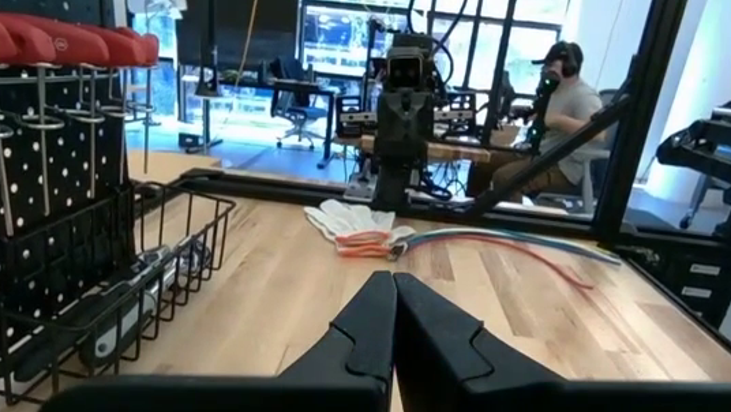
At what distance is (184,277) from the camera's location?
42.2cm

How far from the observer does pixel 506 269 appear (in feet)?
1.69

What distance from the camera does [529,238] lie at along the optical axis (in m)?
0.60

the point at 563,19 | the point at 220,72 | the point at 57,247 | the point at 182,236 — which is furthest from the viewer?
the point at 220,72

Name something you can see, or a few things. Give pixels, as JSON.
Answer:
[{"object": "seated person", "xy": [566, 111]}]

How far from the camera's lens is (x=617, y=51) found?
326.3 cm

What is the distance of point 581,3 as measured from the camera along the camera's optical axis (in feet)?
10.54

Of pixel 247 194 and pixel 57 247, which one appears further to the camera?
pixel 247 194

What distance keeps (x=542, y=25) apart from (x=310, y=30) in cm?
177.9

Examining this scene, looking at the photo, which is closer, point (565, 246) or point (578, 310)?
point (578, 310)

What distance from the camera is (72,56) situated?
0.28 meters

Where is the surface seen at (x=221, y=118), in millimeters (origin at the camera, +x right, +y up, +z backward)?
(-1229, 748, -3740)

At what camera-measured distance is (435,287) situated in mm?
460

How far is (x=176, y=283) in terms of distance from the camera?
406 mm

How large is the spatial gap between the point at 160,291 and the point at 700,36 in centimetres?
410.0

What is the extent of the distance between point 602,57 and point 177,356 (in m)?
3.70

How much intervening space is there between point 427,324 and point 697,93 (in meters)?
4.21

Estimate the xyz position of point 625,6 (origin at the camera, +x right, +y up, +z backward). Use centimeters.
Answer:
(183.3, 141.0, -318.2)
